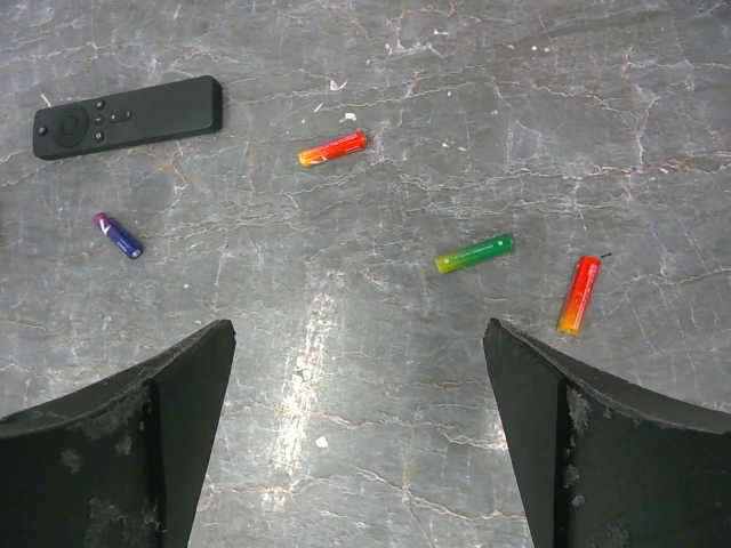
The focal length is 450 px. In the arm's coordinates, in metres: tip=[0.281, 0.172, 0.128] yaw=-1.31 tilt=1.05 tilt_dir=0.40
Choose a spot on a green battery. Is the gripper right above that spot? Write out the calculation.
Green battery: at (474, 254)
Going straight down, the gripper lands at: (406, 333)
Offset right in the picture ≈ 0.040 m
Offset up in the picture ≈ 0.043 m
Picture right, in the arm's axes = (cos(yaw), sin(yaw)) = (cos(-1.31), sin(-1.31)) = (0.258, -0.966)
Picture up, in the arm's axes = (-sin(yaw), cos(yaw)) = (0.966, 0.258)
Move = offset right * picture right + offset up * picture up = 0.040 * (0.258, -0.966) + 0.043 * (0.966, 0.258) = (0.052, -0.028) m
Target = tip + move = (0.281, 0.172) + (0.052, -0.028) = (0.333, 0.144) m
Length of the move = sqrt(0.052^2 + (-0.028)^2) = 0.059 m
Lined up (within 0.02 m)? 0.059 >= 0.02, so no
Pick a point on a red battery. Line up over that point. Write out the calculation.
Red battery: at (579, 295)
Going straight down, the gripper lands at: (406, 333)
Offset right in the picture ≈ 0.094 m
Offset up in the picture ≈ 0.018 m
Picture right, in the arm's axes = (cos(yaw), sin(yaw)) = (cos(-1.31), sin(-1.31)) = (0.258, -0.966)
Picture up, in the arm's axes = (-sin(yaw), cos(yaw)) = (0.966, 0.258)
Move = offset right * picture right + offset up * picture up = 0.094 * (0.258, -0.966) + 0.018 * (0.966, 0.258) = (0.042, -0.086) m
Target = tip + move = (0.281, 0.172) + (0.042, -0.086) = (0.323, 0.086) m
Length of the move = sqrt(0.042^2 + (-0.086)^2) = 0.096 m
Lined up before moving (within 0.02 m)? 0.096 >= 0.02, so no
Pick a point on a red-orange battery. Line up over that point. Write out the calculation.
Red-orange battery: at (332, 147)
Going straight down, the gripper lands at: (406, 333)
Offset right in the picture ≈ -0.041 m
Offset up in the picture ≈ 0.114 m
Picture right, in the arm's axes = (cos(yaw), sin(yaw)) = (cos(-1.31), sin(-1.31)) = (0.258, -0.966)
Picture up, in the arm's axes = (-sin(yaw), cos(yaw)) = (0.966, 0.258)
Move = offset right * picture right + offset up * picture up = -0.041 * (0.258, -0.966) + 0.114 * (0.966, 0.258) = (0.100, 0.069) m
Target = tip + move = (0.281, 0.172) + (0.100, 0.069) = (0.381, 0.241) m
Length of the move = sqrt(0.100^2 + 0.069^2) = 0.121 m
Lined up before moving (within 0.02 m)? 0.121 >= 0.02, so no
